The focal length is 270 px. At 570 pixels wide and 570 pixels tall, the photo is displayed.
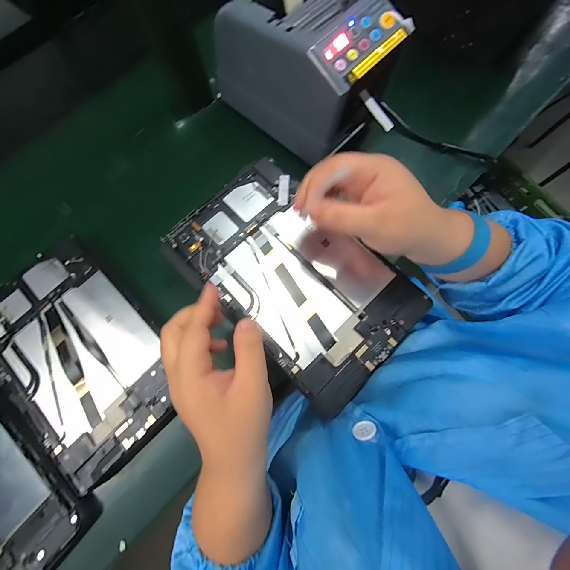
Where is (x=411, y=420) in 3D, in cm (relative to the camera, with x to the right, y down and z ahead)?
(9.5, 10.3, 20.4)

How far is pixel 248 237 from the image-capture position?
284mm

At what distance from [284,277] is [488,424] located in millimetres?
190

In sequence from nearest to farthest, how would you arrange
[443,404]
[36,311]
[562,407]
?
[562,407] → [443,404] → [36,311]

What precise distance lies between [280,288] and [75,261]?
0.243 meters

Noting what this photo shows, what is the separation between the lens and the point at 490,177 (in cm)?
103.1

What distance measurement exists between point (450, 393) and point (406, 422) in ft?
0.129

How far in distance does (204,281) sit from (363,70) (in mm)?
249

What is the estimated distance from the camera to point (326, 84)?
0.254m

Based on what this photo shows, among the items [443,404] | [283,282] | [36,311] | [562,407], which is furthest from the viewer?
[36,311]

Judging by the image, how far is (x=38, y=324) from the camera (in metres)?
0.294

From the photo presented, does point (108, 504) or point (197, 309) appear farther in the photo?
point (108, 504)

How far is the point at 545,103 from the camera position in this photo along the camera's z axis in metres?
0.402

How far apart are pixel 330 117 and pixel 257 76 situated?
106 millimetres

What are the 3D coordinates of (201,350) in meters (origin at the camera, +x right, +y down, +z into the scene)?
(-0.057, 0.045, 0.186)

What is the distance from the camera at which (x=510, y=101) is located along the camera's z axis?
1.246 feet

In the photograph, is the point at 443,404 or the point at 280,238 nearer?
the point at 443,404

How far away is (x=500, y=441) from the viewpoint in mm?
159

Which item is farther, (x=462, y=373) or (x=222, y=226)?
(x=222, y=226)

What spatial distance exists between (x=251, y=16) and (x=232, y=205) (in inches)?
6.95

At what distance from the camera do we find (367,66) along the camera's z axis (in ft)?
0.817

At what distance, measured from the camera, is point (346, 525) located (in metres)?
0.174

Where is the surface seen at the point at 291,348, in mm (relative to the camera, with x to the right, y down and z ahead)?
(6, 59, 253)
